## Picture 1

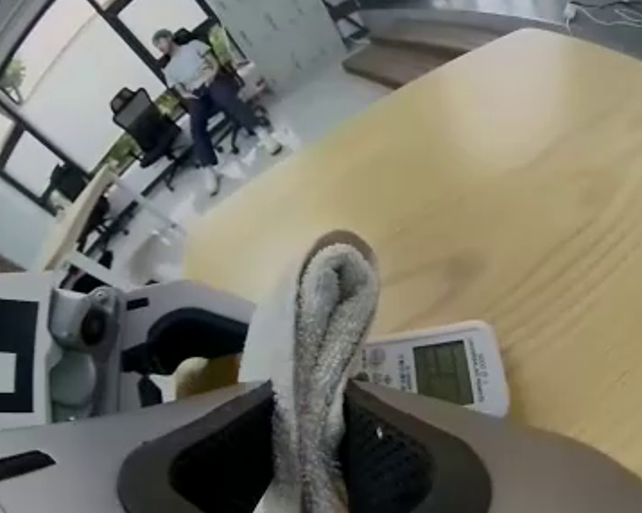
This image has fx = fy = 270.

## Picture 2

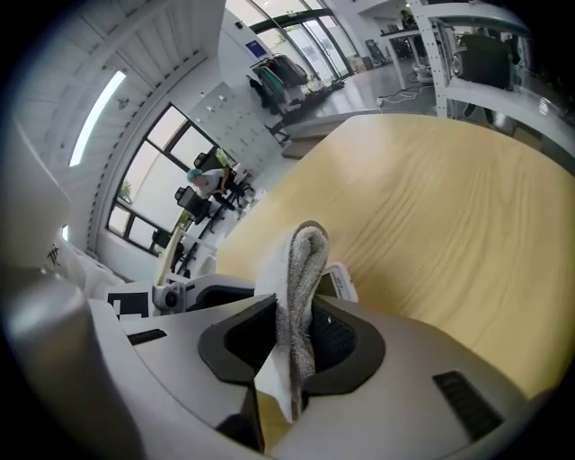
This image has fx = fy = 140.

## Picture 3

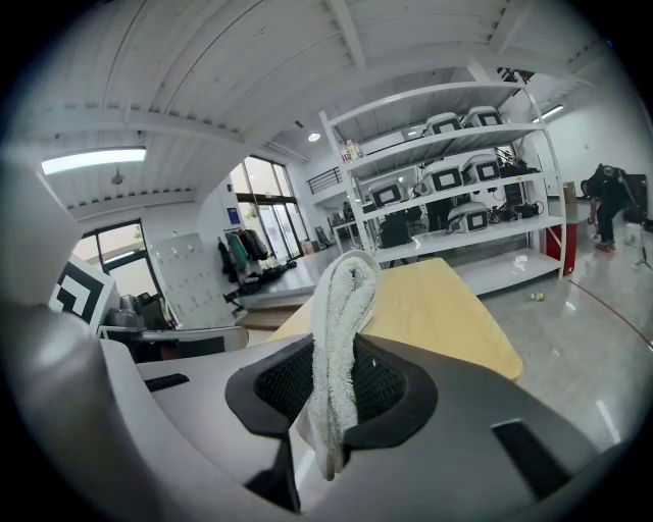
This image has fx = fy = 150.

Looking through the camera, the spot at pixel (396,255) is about 47.1 inches away.
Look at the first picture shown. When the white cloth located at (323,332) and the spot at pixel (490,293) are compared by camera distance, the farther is the spot at pixel (490,293).
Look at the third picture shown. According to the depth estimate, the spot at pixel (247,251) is 131.1 inches from the camera.
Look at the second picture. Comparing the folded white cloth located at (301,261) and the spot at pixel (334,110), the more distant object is the spot at pixel (334,110).
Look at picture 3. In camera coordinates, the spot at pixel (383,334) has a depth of 12.6 inches.
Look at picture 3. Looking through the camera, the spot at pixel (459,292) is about 13.5 inches away.
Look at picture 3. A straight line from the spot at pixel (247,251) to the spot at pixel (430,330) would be 149.4 inches long.
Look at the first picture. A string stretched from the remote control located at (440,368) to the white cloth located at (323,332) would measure 2.3 inches.
